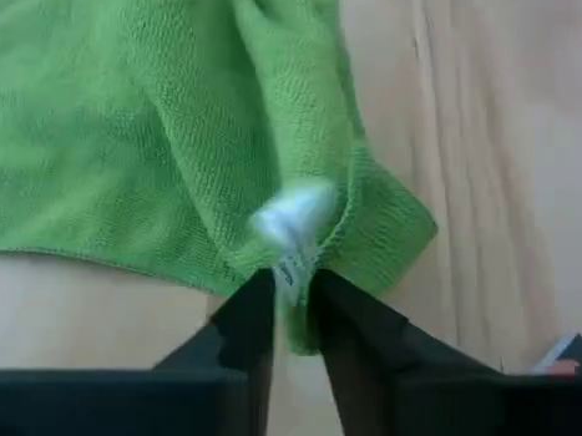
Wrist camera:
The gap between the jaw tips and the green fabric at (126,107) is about 5 inches.
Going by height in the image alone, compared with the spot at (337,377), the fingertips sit higher.
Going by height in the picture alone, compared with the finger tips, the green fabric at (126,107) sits higher.
